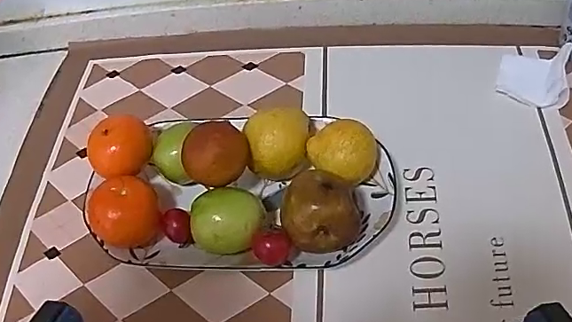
Grasp planning: width of the brown pear near <321, 216> in centimetres?
Answer: approx. 5.9 cm
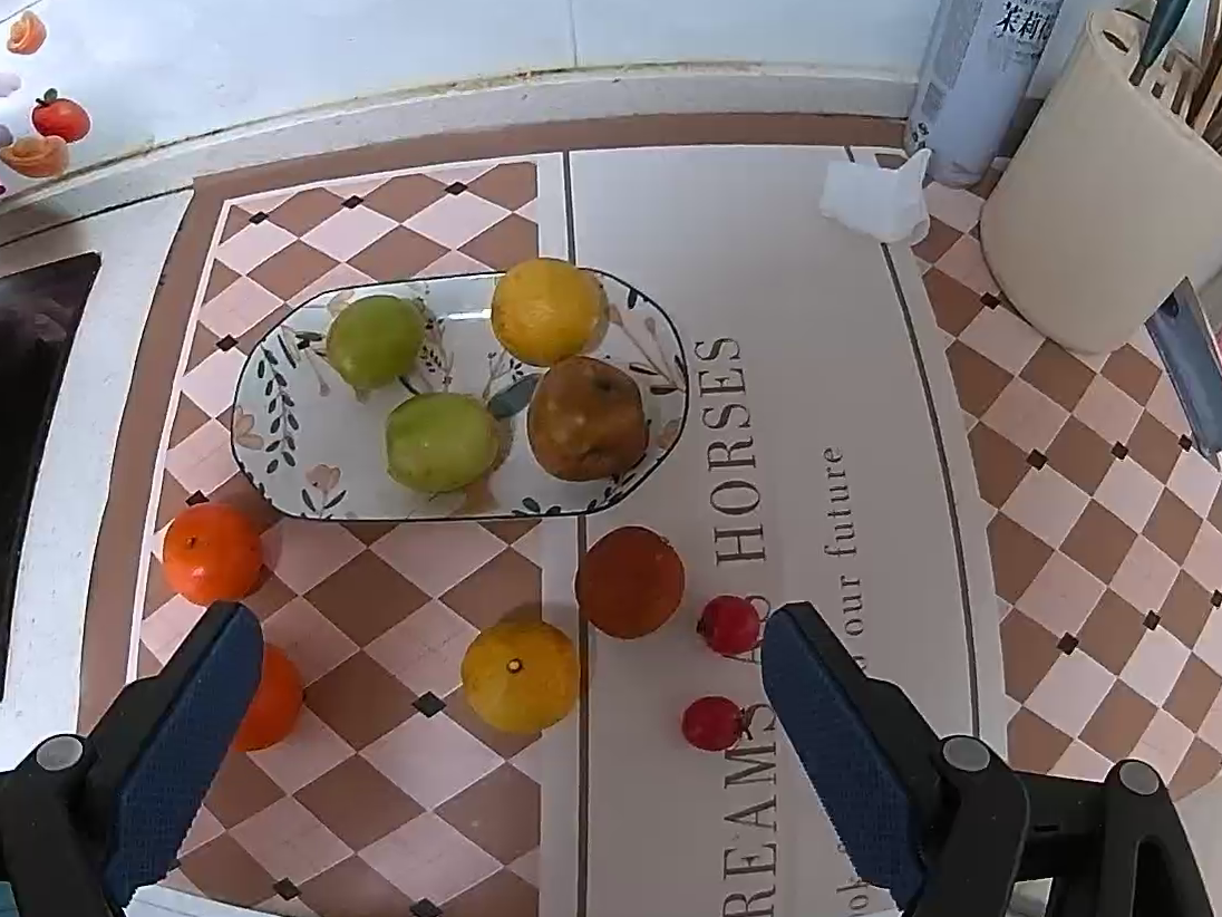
Grasp planning: width of the green fruit near <443, 445> in centimetres?
Answer: approx. 5.9 cm
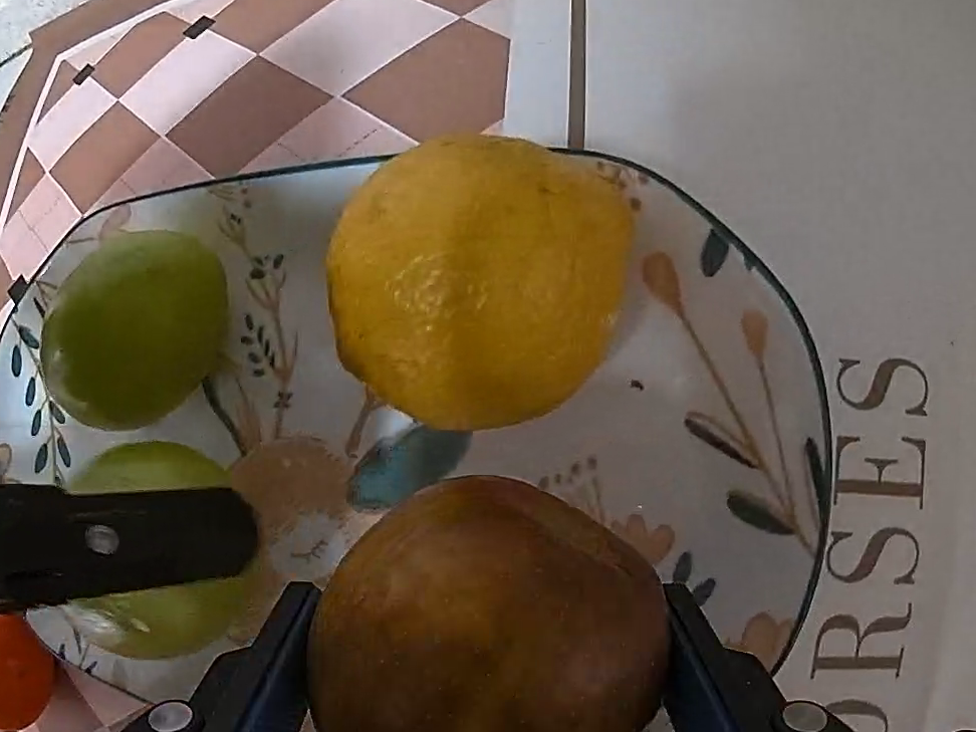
Grasp planning: width of the yellow fruit near <480, 257> in centimetres?
Answer: approx. 5.5 cm
